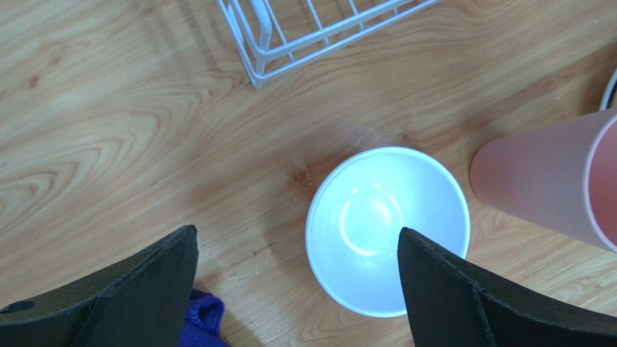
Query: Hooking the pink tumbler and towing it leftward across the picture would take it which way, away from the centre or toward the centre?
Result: Toward the centre.
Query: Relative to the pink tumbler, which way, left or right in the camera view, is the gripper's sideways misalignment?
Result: Left.
